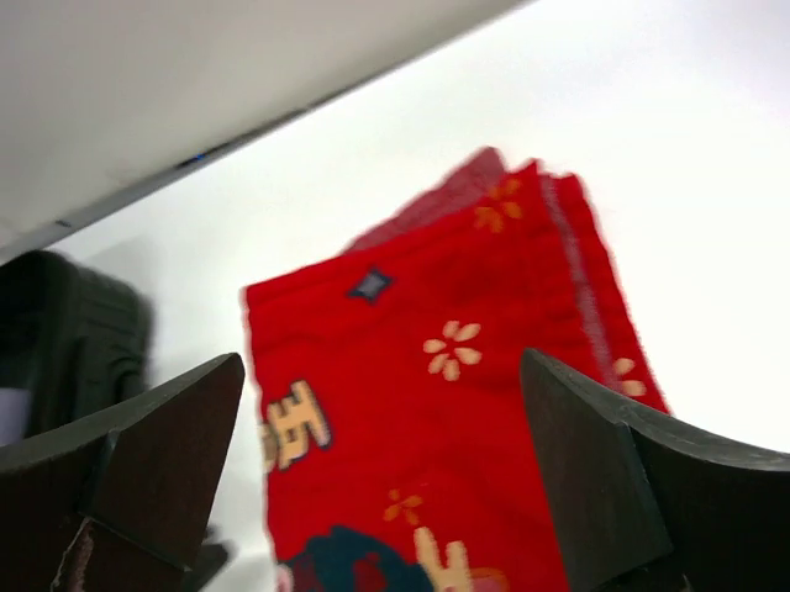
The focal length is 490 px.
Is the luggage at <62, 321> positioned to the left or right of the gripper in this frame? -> left
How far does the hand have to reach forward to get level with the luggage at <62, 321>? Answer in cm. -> approx. 18.0 cm
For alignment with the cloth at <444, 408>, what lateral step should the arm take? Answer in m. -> right 0.035 m
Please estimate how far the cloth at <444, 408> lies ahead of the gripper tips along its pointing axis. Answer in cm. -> approx. 6.3 cm
